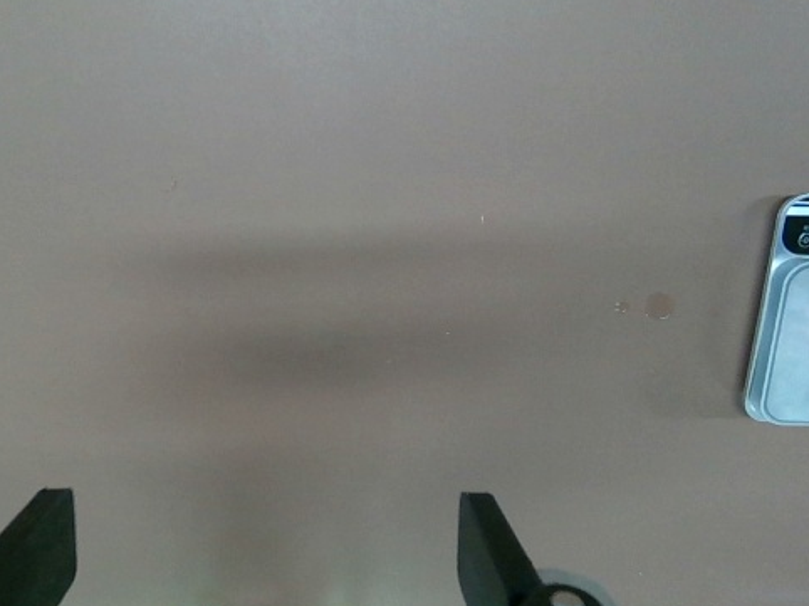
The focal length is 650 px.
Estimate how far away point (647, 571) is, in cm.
63.4
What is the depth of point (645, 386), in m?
0.586
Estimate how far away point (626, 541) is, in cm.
62.7
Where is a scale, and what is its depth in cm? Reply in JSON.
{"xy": [796, 358], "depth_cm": 54.0}
